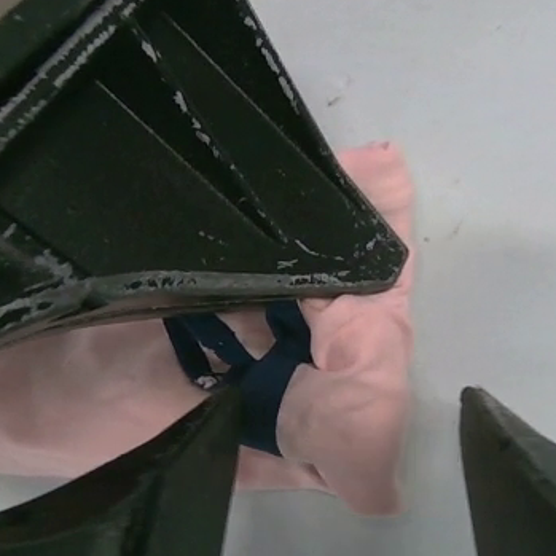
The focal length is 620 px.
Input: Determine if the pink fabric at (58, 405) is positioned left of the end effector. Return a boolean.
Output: True
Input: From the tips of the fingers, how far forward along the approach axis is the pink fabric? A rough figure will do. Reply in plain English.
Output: 16 millimeters forward.
